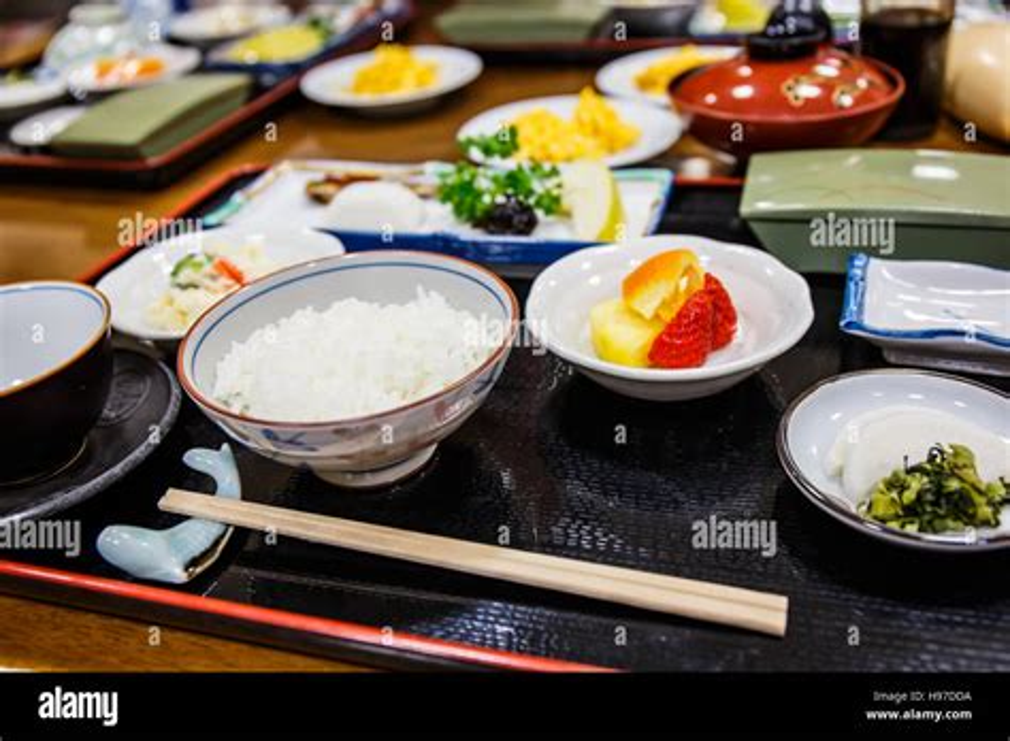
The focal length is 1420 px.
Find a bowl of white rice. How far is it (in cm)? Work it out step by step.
Location: (352, 360)
Endpoints: (186, 390), (514, 331)
Apparent size = √((514 - 186)² + (390 - 331)²) = 333 px
Actual size ≈ 12.3 cm
Distance = focal length · actual size / apparent size = 1420 · 12.3 / 333 = 52.5 cm
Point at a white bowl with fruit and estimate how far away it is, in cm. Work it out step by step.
Location: (670, 314)
Endpoints: (527, 316), (812, 314)
Apparent size = √((812 - 527)² + (316 - 314)²) = 285 px
Actual size ≈ 11.2 cm
Distance = focal length · actual size / apparent size = 1420 · 11.2 / 285 = 55.8 cm
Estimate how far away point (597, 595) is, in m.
0.467
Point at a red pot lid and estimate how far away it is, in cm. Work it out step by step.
Location: (787, 86)
Endpoints: (672, 92), (900, 81)
Apparent size = √((900 - 672)² + (92 - 81)²) = 228 px
Actual size ≈ 11.7 cm
Distance = focal length · actual size / apparent size = 1420 · 11.7 / 228 = 72.9 cm
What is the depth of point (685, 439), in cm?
54.1
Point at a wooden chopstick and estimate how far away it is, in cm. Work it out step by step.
Location: (503, 563)
Endpoints: (163, 499), (785, 618)
Apparent size = √((785 - 163)² + (618 - 499)²) = 633 px
Actual size ≈ 21.1 cm
Distance = focal length · actual size / apparent size = 1420 · 21.1 / 633 = 47.3 cm
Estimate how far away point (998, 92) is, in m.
0.748
